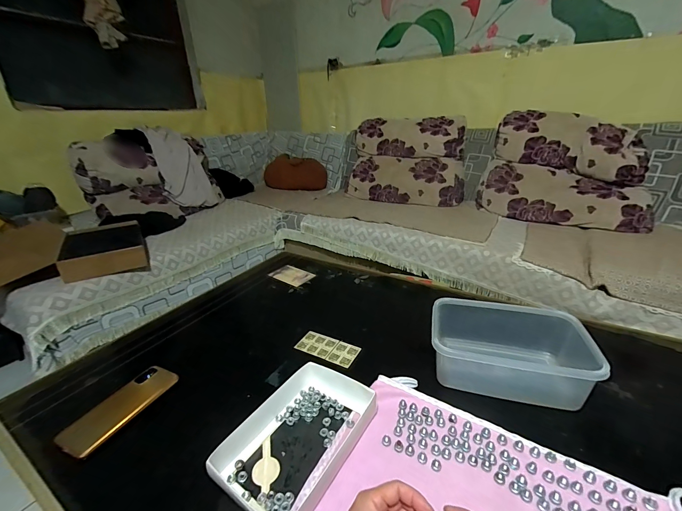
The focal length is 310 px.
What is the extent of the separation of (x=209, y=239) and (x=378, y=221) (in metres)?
0.759

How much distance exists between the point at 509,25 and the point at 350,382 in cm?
204.1

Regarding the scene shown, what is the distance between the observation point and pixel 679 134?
1402 mm

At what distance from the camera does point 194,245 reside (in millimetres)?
1230

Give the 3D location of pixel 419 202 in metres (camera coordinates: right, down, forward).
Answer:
(0.436, -0.296, 1.704)

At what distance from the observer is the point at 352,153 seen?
2048 mm

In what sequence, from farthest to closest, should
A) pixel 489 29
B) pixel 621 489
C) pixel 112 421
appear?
pixel 489 29 → pixel 112 421 → pixel 621 489

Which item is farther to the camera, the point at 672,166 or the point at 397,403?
the point at 672,166

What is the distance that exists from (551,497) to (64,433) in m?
0.643

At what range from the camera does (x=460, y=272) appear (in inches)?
48.70

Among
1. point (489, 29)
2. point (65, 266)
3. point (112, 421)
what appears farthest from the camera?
point (489, 29)

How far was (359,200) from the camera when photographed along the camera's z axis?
5.800 feet

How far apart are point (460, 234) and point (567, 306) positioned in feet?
1.468

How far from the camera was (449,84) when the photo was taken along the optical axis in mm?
1700

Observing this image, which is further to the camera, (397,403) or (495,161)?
(495,161)

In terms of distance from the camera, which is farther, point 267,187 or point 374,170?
point 267,187

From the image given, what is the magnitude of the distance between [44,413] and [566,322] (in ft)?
2.855

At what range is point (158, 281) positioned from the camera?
1.100m

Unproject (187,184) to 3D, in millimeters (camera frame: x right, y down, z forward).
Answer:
(-710, -328, 1408)

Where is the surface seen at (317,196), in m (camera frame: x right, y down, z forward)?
(-0.148, -0.366, 1.898)

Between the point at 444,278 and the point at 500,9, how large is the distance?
1.505m

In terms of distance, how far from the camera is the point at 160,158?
1260mm

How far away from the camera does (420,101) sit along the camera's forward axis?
1815 mm
